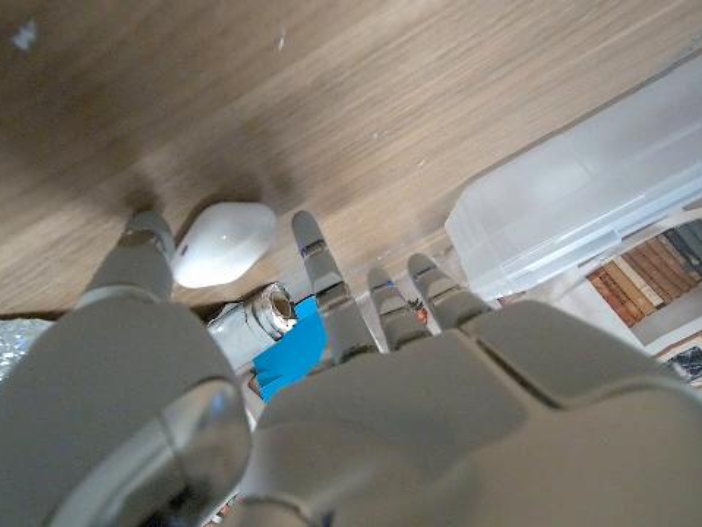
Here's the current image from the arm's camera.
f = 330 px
Question: Assess if the spot at column 180, row 287 is at a larger distance from the camera than the spot at column 261, row 287. True or false?
Answer: false

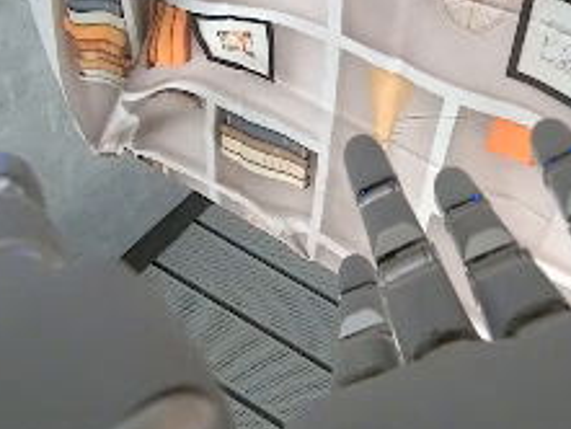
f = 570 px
Question: Assess if the spot at column 489, row 86 is at a larger distance from the camera than the spot at column 321, row 357. True or false?
Answer: false

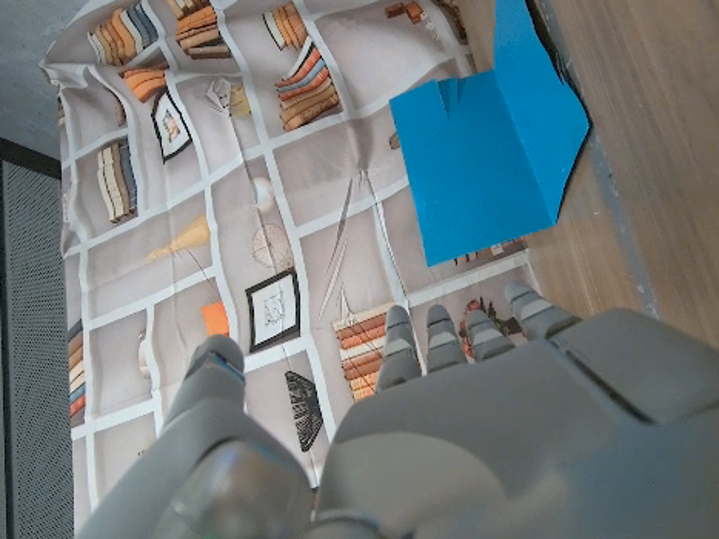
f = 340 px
Question: Assess if the spot at column 220, row 247 is at a larger distance from the camera than the spot at column 641, row 256. True or false?
Answer: true

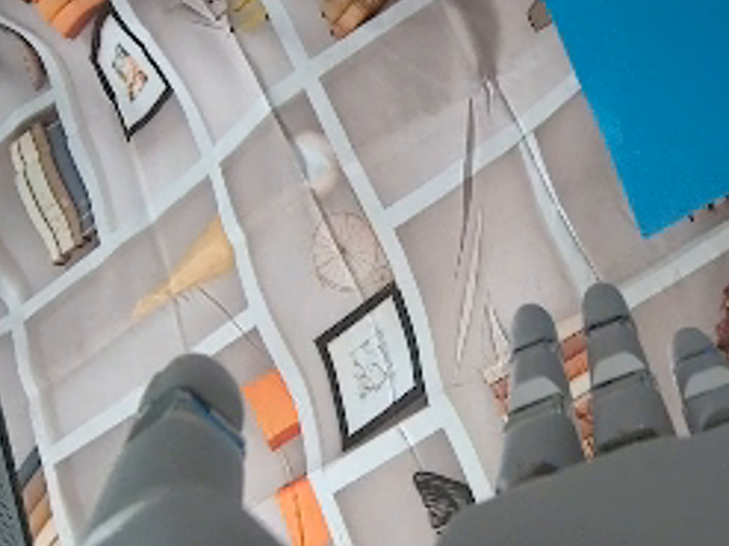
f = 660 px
Question: Assess if the spot at column 630, row 258 is at a larger distance from the camera than the spot at column 264, row 87. True or false?
Answer: false

